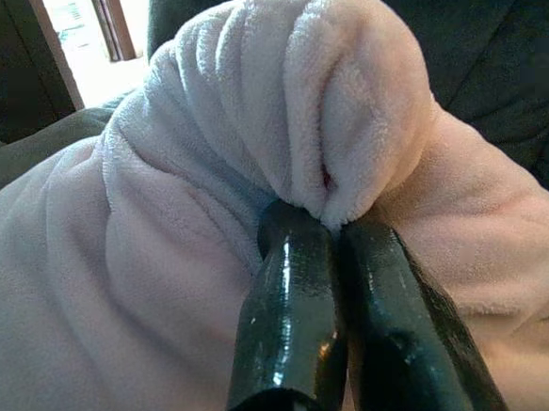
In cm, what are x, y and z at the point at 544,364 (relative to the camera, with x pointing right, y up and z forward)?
(7.0, -4.1, 9.8)

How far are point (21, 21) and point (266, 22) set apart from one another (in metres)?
1.259

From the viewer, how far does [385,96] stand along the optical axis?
0.248 ft

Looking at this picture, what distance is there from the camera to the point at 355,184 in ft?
0.256

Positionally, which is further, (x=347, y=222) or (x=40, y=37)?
(x=40, y=37)

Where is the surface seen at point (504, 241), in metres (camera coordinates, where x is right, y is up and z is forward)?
(0.058, -0.009, 0.095)

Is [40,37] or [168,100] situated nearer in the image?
[168,100]

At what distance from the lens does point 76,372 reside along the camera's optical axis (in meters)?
0.092

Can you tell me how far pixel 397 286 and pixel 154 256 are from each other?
0.061 metres

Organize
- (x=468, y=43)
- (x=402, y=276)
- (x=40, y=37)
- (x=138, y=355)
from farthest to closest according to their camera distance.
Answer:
(x=40, y=37) → (x=468, y=43) → (x=138, y=355) → (x=402, y=276)

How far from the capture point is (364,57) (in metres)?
0.075

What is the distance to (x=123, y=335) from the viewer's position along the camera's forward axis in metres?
0.093

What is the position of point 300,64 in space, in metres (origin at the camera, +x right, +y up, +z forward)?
(0.005, 0.028, 0.075)

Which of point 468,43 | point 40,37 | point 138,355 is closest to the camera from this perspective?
point 138,355

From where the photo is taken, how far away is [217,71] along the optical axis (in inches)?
3.49

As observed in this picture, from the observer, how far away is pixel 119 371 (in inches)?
3.54

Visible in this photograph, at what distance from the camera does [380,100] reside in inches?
2.98

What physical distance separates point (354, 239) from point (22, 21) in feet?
4.224

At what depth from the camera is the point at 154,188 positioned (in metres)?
0.103

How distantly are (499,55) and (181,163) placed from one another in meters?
0.480

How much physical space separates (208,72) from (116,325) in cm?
6.6

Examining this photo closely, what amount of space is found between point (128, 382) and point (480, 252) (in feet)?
0.296

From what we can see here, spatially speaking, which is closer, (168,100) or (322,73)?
(322,73)
